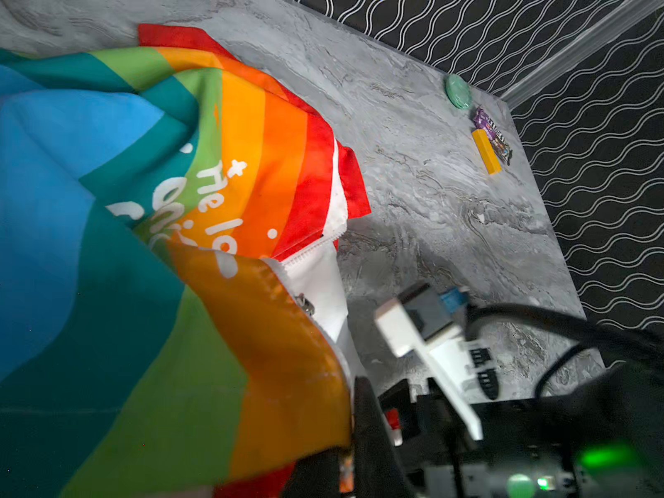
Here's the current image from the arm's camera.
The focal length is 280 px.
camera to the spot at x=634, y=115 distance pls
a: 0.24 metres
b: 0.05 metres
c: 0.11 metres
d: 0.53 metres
d
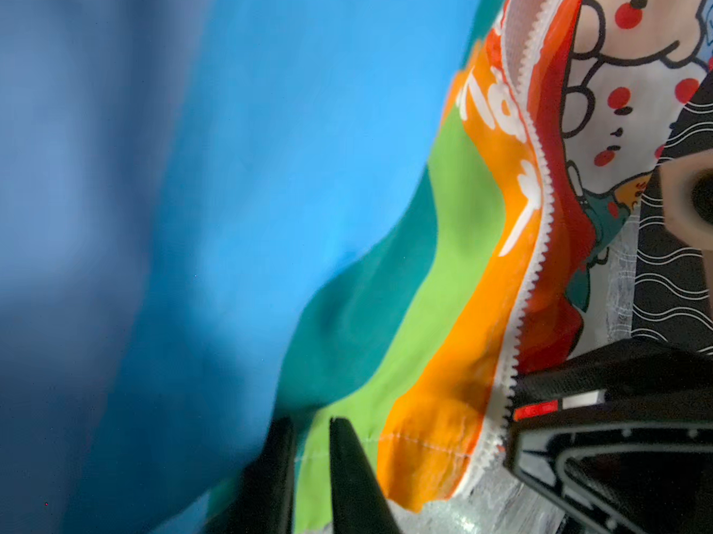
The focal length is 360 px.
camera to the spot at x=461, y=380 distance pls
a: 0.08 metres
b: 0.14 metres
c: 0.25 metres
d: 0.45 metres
b
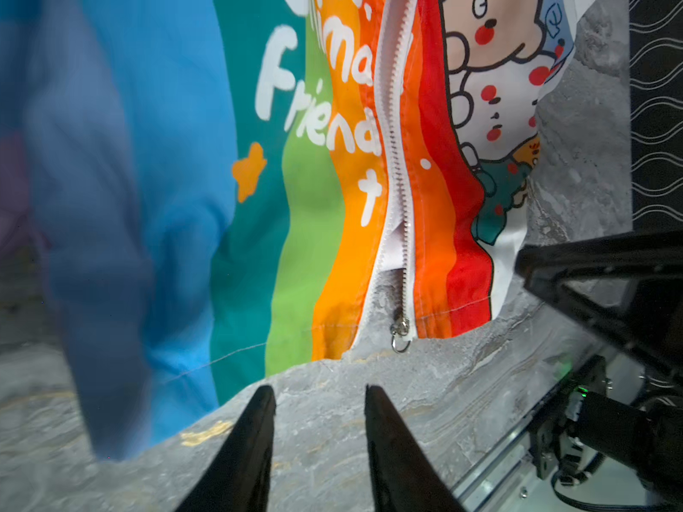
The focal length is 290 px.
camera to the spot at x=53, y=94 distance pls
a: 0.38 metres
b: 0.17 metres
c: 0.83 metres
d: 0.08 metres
d
